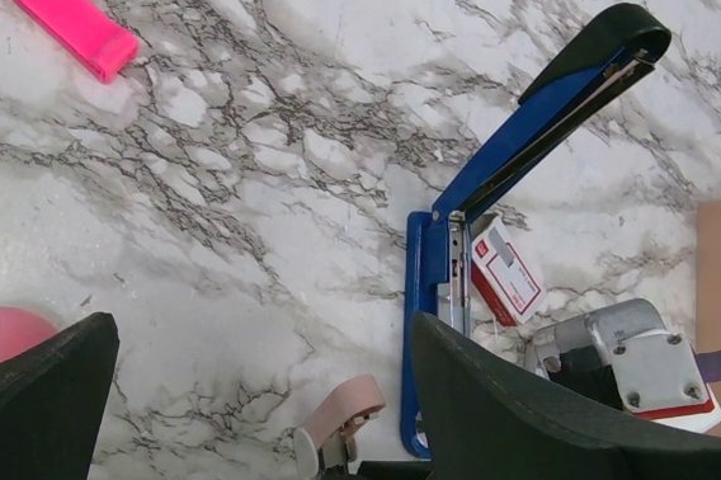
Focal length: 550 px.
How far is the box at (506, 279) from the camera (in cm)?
37.7
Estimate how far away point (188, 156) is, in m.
0.300
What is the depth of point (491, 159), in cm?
29.7
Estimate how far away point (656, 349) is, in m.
0.151
